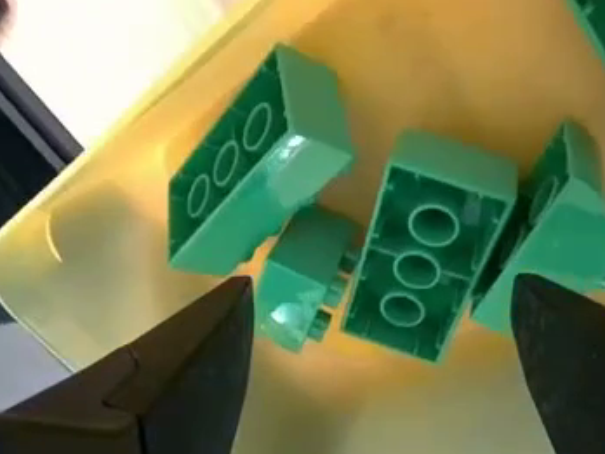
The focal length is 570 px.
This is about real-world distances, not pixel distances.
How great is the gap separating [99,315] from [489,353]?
122 millimetres

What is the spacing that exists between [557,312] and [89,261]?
0.433 ft

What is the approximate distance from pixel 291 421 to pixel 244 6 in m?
0.16

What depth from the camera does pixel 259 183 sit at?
142mm

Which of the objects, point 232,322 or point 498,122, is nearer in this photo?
point 232,322

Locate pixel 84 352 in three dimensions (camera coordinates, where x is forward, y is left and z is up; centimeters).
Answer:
(16.3, 6.1, -3.5)

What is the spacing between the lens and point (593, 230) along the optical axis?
12.5cm

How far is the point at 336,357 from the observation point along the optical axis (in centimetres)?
21.5

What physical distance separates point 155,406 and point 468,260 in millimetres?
102

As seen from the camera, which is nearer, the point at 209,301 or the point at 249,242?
the point at 209,301

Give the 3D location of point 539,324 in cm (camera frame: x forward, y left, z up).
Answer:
(9.2, -3.9, -1.6)

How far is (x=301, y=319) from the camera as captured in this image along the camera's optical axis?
0.561 ft

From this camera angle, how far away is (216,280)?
0.648 feet

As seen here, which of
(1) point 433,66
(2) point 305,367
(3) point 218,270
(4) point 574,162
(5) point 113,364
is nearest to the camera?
(5) point 113,364

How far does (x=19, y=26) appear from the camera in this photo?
0.631 feet

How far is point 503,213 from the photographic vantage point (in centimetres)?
13.0

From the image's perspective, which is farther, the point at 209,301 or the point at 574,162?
the point at 574,162

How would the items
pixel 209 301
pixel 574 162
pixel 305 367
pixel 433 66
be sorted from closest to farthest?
pixel 209 301 → pixel 574 162 → pixel 433 66 → pixel 305 367

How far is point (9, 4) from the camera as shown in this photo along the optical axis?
18.8 centimetres

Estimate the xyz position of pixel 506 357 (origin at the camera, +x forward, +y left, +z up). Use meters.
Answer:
(0.180, -0.066, -0.042)

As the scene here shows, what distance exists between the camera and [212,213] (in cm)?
15.3

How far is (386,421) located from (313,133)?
0.12m

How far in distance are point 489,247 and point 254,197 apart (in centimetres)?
6.0
